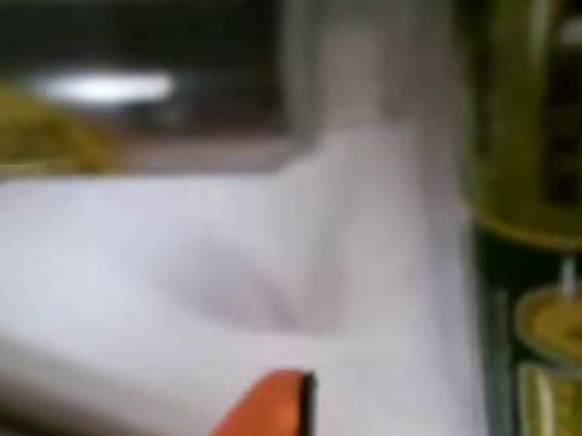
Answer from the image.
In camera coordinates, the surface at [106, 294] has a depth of 7.0 cm.
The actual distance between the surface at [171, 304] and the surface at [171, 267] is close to 0.6 cm.
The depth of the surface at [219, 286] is 6.7 cm.
